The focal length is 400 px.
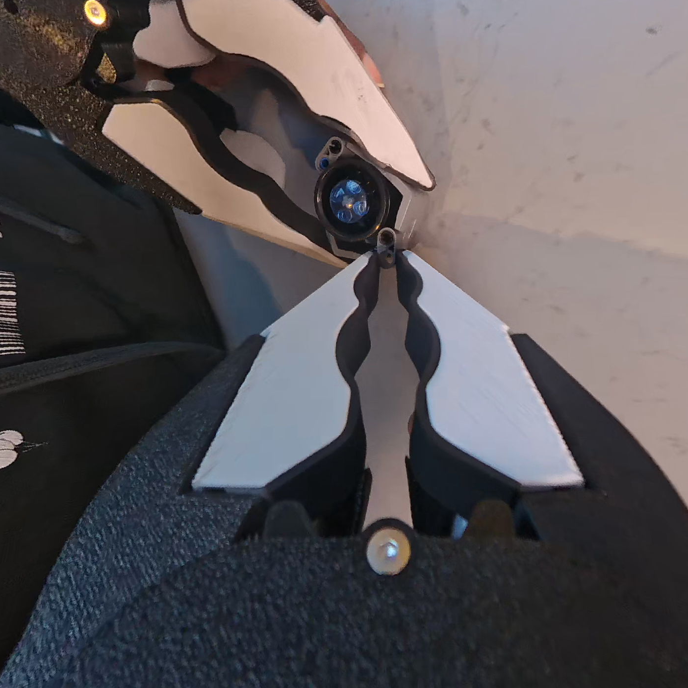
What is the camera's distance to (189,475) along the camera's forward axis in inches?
2.82

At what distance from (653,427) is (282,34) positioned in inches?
6.68

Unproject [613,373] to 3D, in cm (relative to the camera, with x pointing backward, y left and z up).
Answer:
(-12.5, -9.2, -0.9)

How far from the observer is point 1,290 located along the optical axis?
23.8 cm

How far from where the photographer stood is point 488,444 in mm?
69

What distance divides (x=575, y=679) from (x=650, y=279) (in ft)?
0.364

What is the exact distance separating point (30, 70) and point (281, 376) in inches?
5.22

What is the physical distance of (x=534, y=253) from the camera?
0.132m

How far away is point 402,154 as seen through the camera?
0.132m

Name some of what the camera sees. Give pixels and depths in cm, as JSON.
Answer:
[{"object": "small black lug", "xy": [386, 238], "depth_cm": 14.6}]

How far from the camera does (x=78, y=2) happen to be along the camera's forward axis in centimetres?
11.3

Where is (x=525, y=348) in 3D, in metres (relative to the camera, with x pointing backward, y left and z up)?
(-0.087, -0.042, 0.000)

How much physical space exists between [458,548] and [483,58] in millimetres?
152

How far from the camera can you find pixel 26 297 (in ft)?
0.802

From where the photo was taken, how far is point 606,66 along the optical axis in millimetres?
100
